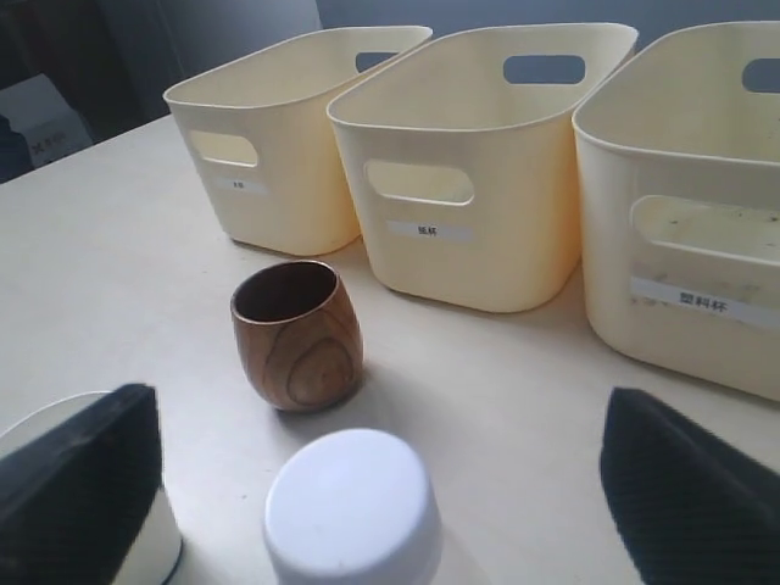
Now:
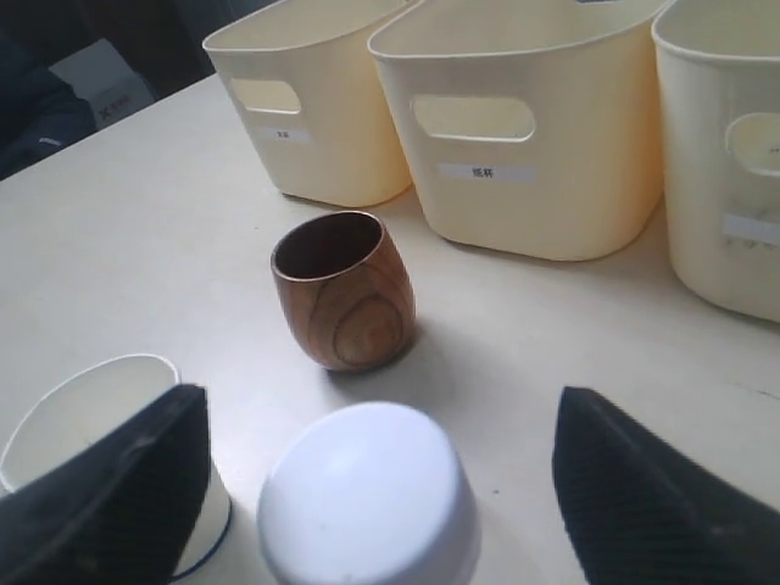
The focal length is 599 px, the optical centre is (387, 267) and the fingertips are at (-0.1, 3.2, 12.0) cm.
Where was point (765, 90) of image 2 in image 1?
[662, 178]
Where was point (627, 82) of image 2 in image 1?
[551, 161]
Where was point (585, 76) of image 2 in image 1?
[517, 154]
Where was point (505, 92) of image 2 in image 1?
[449, 162]
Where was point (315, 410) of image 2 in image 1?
[267, 449]
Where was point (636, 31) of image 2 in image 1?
[559, 119]
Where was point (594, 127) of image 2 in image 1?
[524, 197]
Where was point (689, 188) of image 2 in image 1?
[602, 254]
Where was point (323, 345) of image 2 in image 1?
[277, 386]
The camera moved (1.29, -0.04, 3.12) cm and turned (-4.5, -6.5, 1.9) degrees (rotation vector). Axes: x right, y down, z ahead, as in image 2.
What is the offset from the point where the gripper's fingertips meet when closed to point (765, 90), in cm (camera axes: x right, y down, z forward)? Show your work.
Match in image 1: (662, 178)
Lens distortion: small
Without the rotation = (662, 178) rotated by (4.5, 6.5, -1.9) degrees = (750, 111)
Parallax in y = 111 - 90 = 21 px
Pixels from centre = 111 - 267 = -156 px
Depth = (focal length * move down - pixels from centre * move ahead) / parallax = (599 * (-0.04) - (-156) * 3.12) / 21 = (-23.96 - (-486.72)) / 21 = 462.76 / 21 = 22.0 cm
Right of the camera ~ 13.7 cm
Down from the camera ~ -6.4 cm
Offset = (right, down, depth) - fingertips = (13.7, -6.4, 22.0) - (-0.1, 3.2, 12.0) = (13.8, -9.6, 10.0) cm
If I closed now, would that point be between the fingertips? no
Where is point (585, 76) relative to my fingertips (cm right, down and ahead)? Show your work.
Match in image 1: (517, 154)
Lens distortion: small
Without the rotation = (517, 154) rotated by (4.5, 6.5, -1.9) degrees = (589, 94)
Parallax in y = 94 - 76 = 18 px
Pixels from centre = 94 - 267 = -173 px
Depth = (focal length * move down - pixels from centre * move ahead) / parallax = (599 * (-0.04) - (-173) * 3.12) / 18 = (-23.96 - (-539.76)) / 18 = 515.8 / 18 = 28.7 cm
Right of the camera = (x - centre x) * depth / focal length = (585 - 387) * 28.7 / 599 = 9.5 cm
Down from the camera = (y - centre y) * depth / focal length = (76 - 267) * 28.7 / 599 = -9.2 cm
Offset = (right, down, depth) - fingertips = (9.5, -9.2, 28.7) - (-0.1, 3.2, 12.0) = (9.6, -12.4, 16.7) cm
If I closed now, would that point be between the fingertips? no
